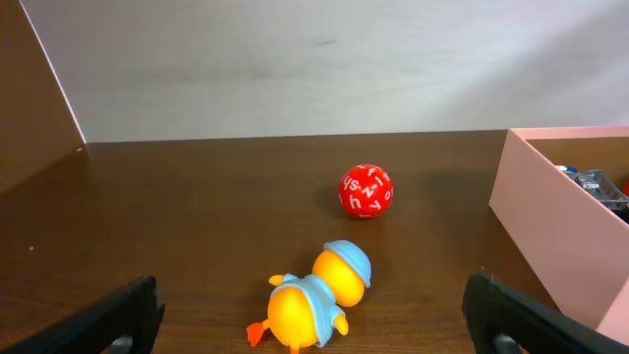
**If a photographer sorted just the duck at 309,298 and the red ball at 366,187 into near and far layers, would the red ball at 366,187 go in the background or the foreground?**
the background

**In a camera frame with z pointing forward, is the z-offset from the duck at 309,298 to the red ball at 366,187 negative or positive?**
positive

